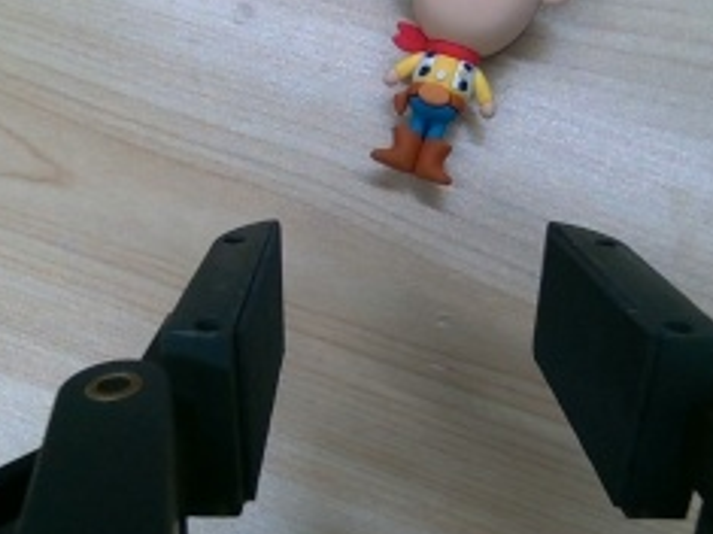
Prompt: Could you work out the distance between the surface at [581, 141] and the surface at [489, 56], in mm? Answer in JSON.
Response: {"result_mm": 26}

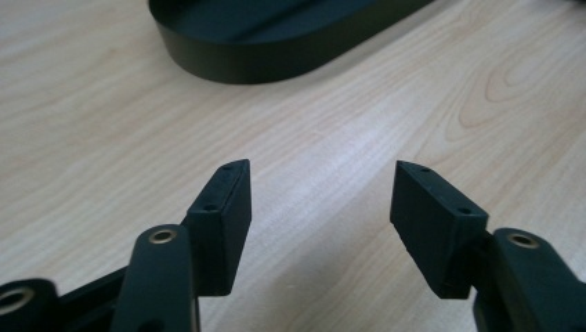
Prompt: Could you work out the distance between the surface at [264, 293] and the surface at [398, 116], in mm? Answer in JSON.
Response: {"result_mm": 123}

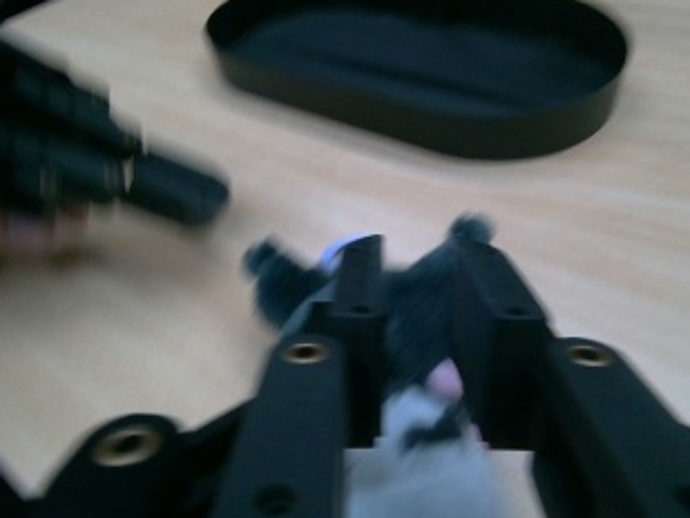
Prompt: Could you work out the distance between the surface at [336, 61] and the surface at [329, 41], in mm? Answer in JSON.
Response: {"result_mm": 34}

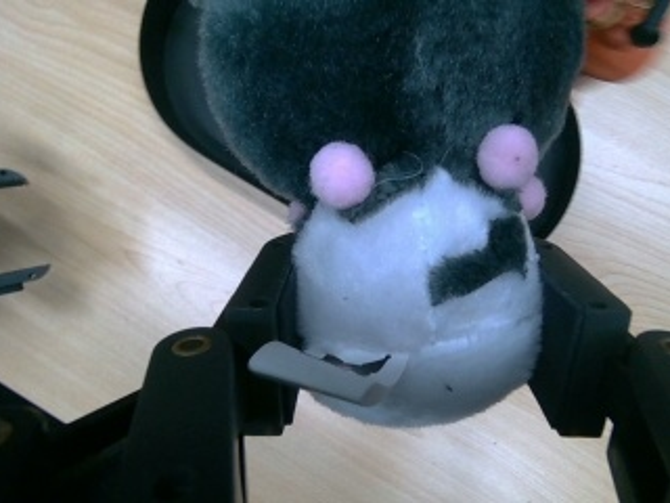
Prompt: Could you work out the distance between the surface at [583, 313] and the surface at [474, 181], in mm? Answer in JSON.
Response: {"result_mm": 28}

